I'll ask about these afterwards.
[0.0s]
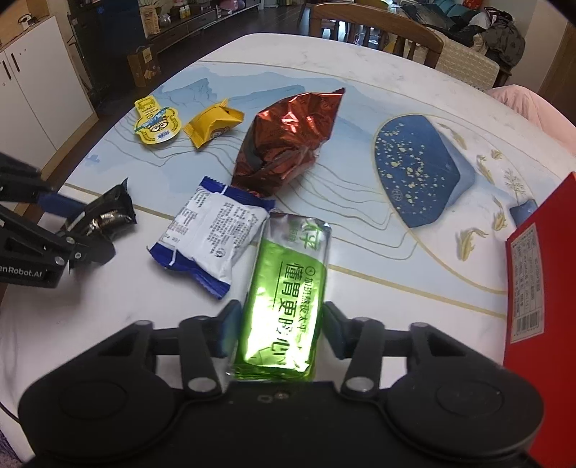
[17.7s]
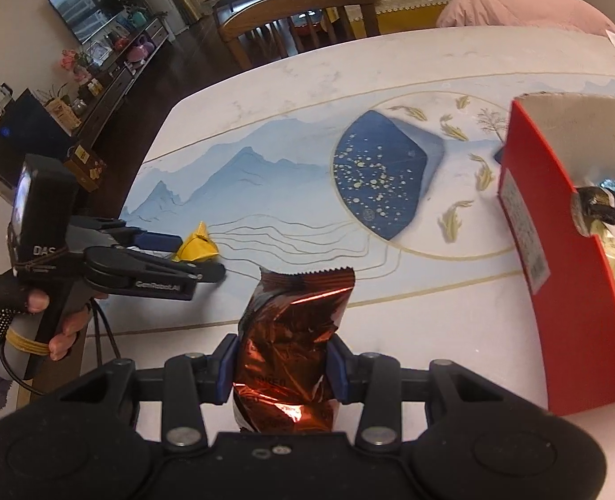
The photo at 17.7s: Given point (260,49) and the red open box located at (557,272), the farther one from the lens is point (260,49).
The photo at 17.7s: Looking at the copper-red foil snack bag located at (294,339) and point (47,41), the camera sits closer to the copper-red foil snack bag located at (294,339).
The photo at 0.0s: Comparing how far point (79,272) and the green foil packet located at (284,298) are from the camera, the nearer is the green foil packet located at (284,298).
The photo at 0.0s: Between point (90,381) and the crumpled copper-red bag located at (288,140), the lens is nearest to point (90,381).
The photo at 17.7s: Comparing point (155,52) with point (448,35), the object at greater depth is point (155,52).
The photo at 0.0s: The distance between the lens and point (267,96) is 11.4 inches.
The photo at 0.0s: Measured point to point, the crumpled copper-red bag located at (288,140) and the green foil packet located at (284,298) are 3.8 inches apart.
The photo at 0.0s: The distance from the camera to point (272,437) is 1.7 inches.
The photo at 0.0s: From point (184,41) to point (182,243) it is 117.5 inches.
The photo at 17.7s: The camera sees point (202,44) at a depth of 117.3 inches.
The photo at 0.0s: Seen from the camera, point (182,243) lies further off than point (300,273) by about 1.0 inches.
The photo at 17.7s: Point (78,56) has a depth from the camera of 84.4 inches.
